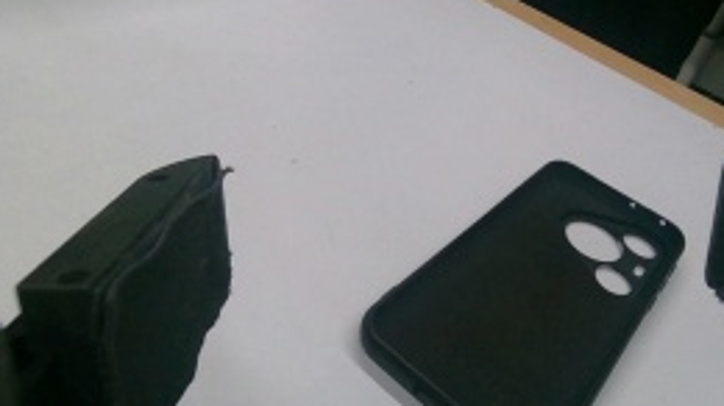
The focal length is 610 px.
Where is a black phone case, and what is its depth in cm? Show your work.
Position in the image: (499, 335)
Edges: (434, 255), (613, 363)
Apparent size = sqrt((613 - 434)^2 + (363 - 255)^2) = 209 px
Actual size: about 8.0 cm
Depth = focal length * actual size / apparent size = 610 * 8.0 / 209 = 23.3 cm
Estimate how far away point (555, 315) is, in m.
0.243
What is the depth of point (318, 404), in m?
0.190
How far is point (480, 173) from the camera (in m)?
0.314
